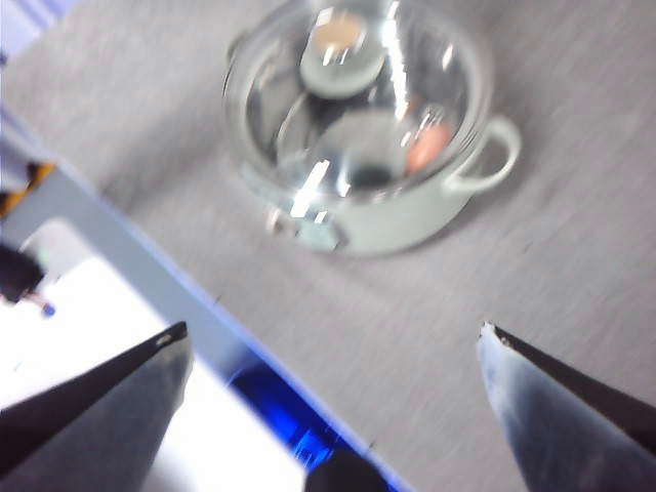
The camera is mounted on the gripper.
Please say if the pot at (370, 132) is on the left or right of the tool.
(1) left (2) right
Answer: (2) right
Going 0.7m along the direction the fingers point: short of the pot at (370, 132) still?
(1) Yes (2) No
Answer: (2) No
